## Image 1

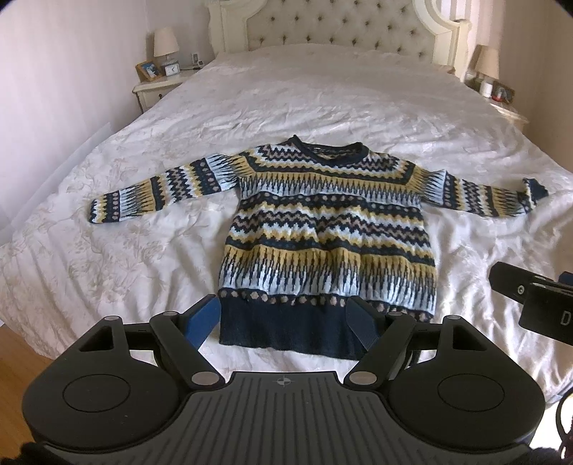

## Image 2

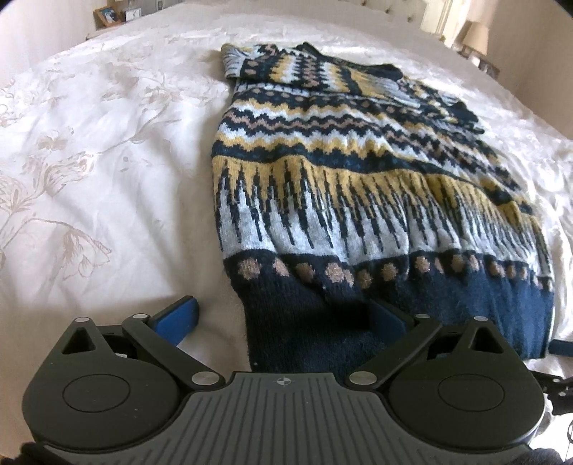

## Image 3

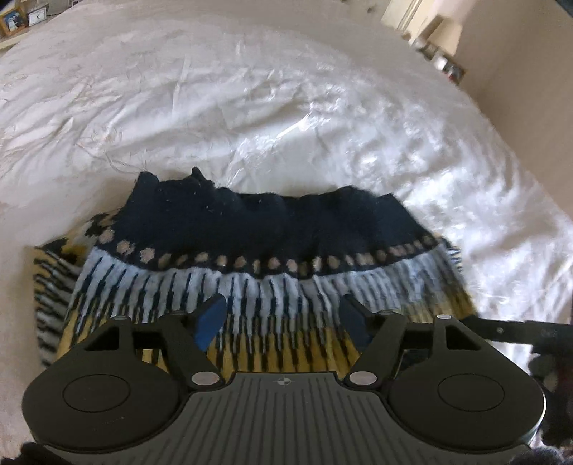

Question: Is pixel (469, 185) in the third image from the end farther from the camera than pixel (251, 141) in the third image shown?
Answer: Yes

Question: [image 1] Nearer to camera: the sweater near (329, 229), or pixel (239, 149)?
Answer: The sweater near (329, 229)

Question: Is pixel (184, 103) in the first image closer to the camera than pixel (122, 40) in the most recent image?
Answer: No

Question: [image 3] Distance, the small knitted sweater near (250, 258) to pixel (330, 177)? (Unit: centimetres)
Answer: 14.6cm

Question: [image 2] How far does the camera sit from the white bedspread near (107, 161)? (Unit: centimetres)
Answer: 17.1cm

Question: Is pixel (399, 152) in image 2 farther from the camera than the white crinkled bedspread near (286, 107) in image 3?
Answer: No

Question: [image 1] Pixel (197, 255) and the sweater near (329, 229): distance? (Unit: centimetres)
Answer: 22.6cm

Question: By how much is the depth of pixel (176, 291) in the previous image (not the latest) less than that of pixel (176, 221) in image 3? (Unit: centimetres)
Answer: 5.7cm

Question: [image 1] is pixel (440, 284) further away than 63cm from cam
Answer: No

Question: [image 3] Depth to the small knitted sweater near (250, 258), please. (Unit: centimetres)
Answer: 20.7cm

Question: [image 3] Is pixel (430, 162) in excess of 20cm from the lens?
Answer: Yes

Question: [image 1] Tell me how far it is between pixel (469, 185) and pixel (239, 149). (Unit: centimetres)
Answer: 57.8cm

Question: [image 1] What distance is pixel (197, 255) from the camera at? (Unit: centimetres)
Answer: 42.7cm

